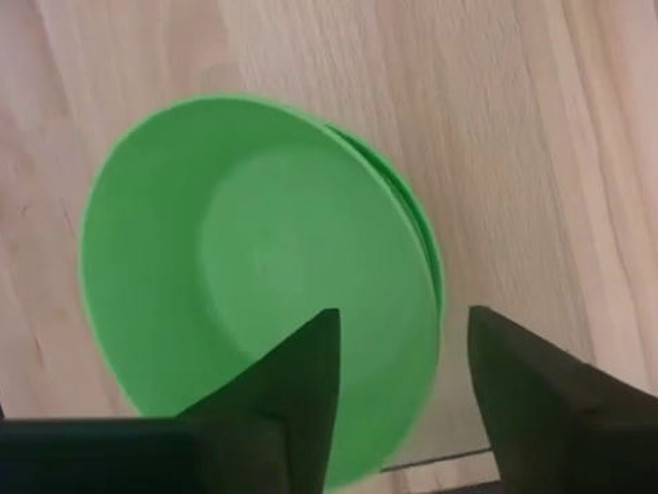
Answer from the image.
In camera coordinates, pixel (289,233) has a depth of 186 millimeters.
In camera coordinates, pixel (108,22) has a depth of 201 millimeters.
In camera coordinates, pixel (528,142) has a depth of 176 millimeters.
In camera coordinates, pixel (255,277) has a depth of 191 millimeters.
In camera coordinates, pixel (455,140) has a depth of 181 millimeters.
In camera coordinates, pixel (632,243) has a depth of 308 millimeters.
